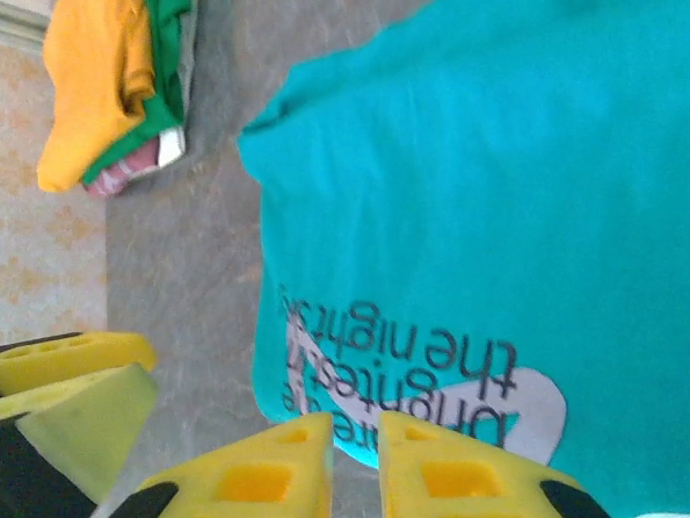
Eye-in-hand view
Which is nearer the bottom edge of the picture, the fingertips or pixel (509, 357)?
the fingertips
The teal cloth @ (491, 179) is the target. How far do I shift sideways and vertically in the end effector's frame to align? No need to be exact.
0.05 meters right, 0.03 meters up
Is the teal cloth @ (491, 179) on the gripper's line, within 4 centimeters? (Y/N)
N
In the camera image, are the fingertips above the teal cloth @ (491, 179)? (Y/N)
N
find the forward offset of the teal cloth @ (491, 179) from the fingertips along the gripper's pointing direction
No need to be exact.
0.08 meters
